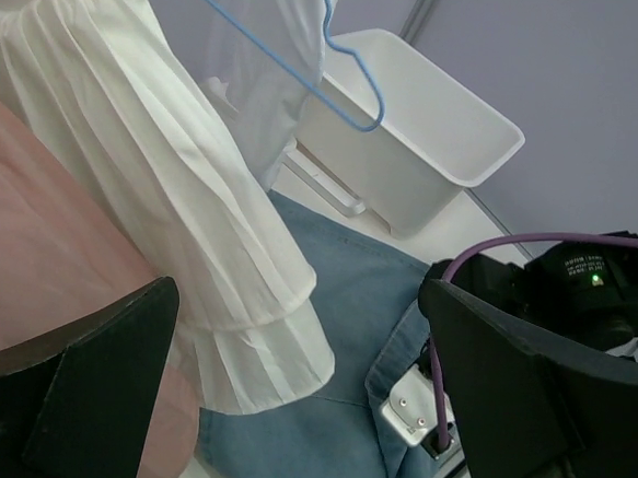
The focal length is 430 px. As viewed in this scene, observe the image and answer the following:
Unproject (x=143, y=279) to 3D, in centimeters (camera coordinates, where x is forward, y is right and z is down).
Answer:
(21.7, -9.0, 2.1)

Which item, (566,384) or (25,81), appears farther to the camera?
(25,81)

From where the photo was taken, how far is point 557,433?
0.244ft

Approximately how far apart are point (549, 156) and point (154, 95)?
2.738 ft

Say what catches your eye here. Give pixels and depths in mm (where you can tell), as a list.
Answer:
- white pleated dress (209, 220): 210 mm
- blue hanger (275, 57)

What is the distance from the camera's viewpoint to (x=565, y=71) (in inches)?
30.49

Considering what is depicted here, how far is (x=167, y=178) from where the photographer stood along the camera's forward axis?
199 millimetres

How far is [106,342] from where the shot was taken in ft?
0.312

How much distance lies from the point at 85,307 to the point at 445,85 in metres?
0.764

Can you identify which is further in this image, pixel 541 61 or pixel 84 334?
pixel 541 61

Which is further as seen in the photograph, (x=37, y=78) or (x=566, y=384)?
(x=37, y=78)

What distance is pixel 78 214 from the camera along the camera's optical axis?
7.17 inches

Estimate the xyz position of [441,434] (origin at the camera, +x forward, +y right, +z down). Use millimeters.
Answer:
(343, 98, 157)

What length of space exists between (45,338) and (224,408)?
203mm

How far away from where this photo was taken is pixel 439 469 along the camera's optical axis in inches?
19.60

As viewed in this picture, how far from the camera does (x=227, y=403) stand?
0.271 m

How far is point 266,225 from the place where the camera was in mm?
226

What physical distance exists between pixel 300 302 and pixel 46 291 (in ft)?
0.417
